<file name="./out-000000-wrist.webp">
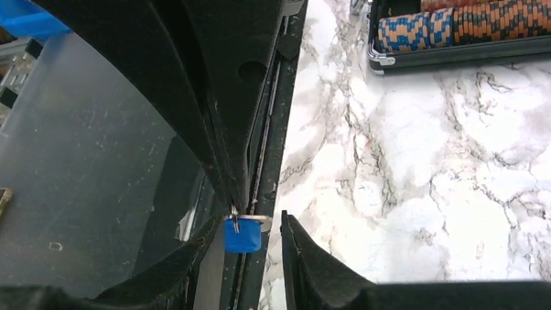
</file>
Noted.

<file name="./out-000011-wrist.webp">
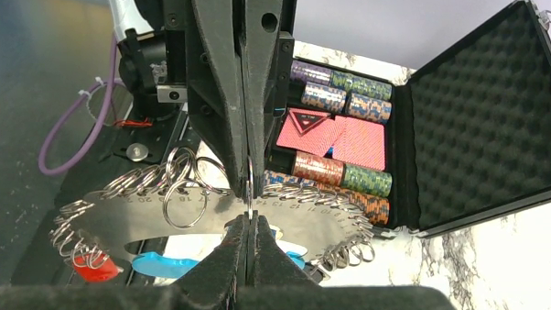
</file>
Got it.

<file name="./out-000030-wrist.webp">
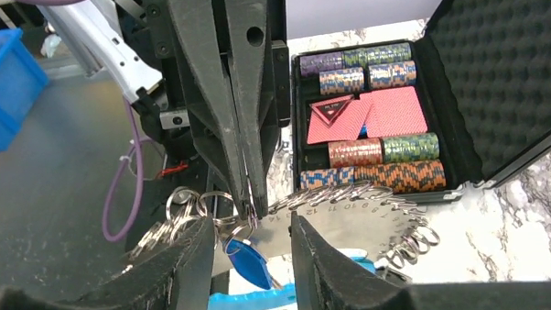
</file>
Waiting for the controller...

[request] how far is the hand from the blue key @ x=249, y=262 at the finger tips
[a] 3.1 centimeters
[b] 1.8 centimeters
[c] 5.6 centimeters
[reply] a
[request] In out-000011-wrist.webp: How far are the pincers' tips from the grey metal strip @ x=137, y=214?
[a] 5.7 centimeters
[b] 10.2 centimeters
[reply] a
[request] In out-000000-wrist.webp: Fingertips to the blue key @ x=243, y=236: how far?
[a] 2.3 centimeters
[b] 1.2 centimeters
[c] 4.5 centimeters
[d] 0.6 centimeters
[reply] a
